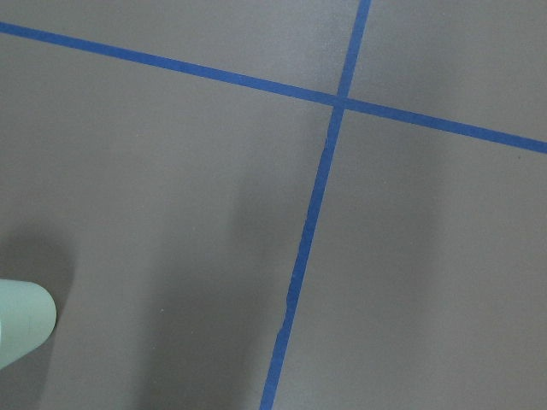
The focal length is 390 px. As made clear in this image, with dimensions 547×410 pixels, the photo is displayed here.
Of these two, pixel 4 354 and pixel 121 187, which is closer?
pixel 4 354

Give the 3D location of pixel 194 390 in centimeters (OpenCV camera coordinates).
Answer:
(-6.6, 15.7, 32.9)

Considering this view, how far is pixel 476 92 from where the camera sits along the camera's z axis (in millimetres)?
353

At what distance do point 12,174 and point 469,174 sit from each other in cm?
40.8

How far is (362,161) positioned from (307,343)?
0.164 metres

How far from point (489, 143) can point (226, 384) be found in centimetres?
30.8

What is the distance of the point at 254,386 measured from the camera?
328 mm

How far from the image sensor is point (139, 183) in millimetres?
352

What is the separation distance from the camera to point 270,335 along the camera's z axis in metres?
0.333

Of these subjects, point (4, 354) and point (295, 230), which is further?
point (295, 230)

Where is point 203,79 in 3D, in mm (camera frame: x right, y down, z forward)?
(-64, -115, 363)

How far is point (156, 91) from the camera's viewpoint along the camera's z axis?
36.3cm

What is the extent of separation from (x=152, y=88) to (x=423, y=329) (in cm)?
31.9

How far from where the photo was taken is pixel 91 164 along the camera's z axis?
0.356 metres

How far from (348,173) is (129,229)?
0.199 meters

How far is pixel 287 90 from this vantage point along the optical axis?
35.9 cm

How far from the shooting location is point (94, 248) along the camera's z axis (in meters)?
0.346

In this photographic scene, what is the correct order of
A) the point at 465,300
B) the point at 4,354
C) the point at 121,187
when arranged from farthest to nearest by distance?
1. the point at 121,187
2. the point at 465,300
3. the point at 4,354

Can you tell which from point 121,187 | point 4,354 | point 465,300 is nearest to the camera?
point 4,354

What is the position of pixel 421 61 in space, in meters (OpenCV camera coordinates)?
(0.135, -0.129, 0.359)

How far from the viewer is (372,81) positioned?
0.358 m

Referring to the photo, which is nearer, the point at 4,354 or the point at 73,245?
the point at 4,354

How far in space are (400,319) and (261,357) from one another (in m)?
0.121
